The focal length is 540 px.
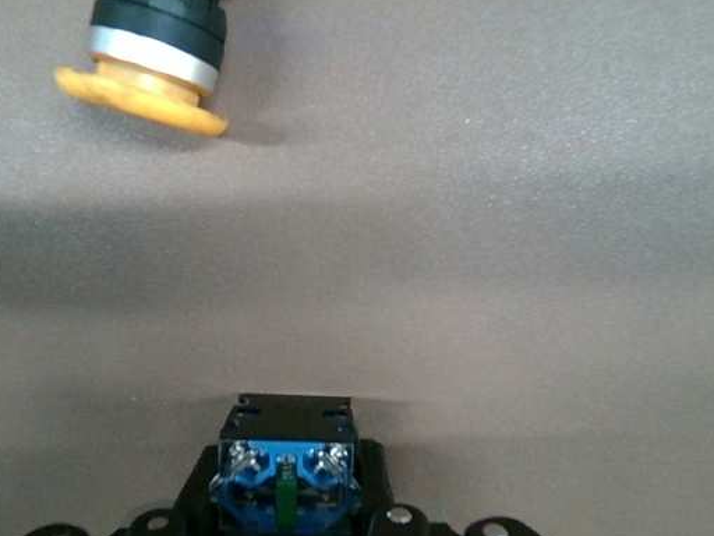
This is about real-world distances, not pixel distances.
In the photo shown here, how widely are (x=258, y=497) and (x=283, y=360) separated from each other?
38 mm

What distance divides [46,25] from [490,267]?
134 millimetres

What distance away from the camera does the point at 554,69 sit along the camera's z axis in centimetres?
14.0

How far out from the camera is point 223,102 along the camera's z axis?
0.141 meters

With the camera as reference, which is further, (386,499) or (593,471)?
(593,471)

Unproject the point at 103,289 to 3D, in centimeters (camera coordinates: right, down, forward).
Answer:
(-7.1, 0.6, 14.8)

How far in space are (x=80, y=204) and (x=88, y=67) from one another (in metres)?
0.036

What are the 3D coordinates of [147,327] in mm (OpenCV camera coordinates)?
(-60, 17, 150)

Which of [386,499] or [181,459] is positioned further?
[181,459]

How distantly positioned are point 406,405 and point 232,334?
0.053 metres

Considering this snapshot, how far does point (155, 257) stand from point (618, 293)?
0.126 m

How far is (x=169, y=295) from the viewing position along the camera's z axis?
0.148 m

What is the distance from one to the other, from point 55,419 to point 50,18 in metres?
0.112

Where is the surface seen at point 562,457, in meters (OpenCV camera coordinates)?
(0.058, 0.054, 0.155)

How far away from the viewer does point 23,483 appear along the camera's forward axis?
0.514 feet

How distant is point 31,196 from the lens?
0.474 ft

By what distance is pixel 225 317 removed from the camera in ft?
0.489

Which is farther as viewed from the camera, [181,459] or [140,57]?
[181,459]

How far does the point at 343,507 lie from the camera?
12.5cm

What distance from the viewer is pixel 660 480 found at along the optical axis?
15.6 centimetres

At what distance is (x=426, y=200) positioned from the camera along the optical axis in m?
0.145
